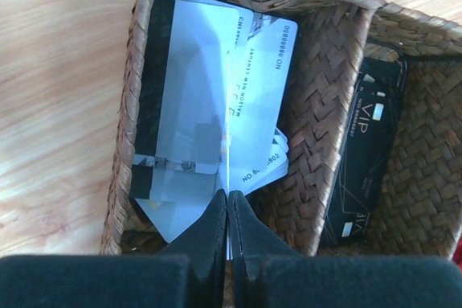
How far would the fingers have to move in a straight line to touch the dark wicker basket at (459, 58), in inches? No need to be exact. Answer: 6
